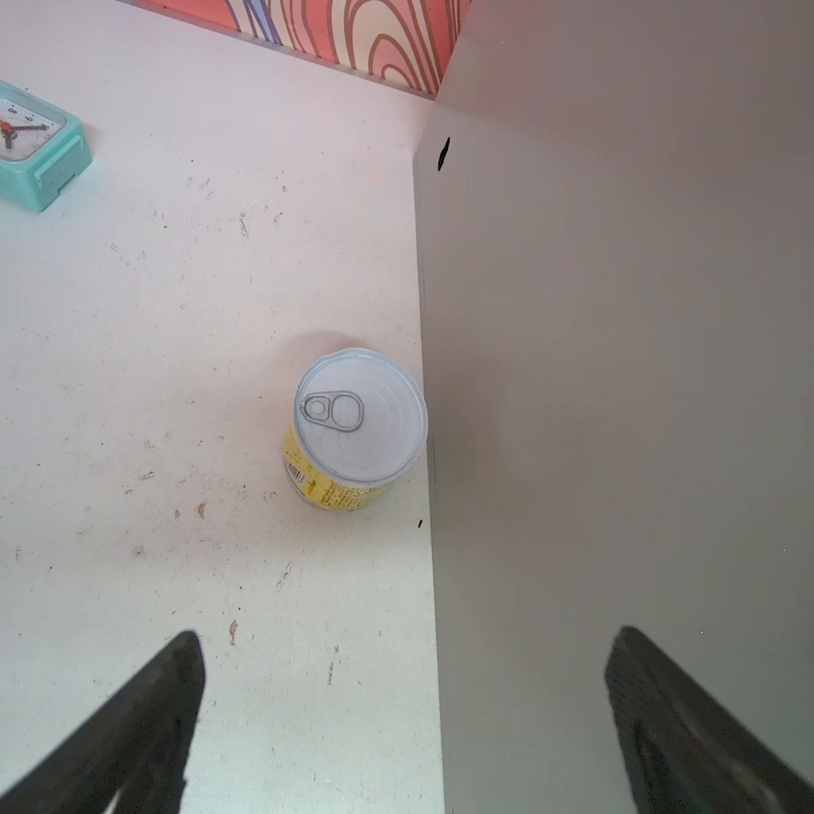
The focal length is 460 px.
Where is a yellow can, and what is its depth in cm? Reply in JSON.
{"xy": [357, 433], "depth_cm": 24.2}
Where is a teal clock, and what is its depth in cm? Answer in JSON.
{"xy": [14, 145], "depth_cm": 28.2}
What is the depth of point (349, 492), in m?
0.24
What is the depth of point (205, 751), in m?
0.22
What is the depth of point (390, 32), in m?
0.46
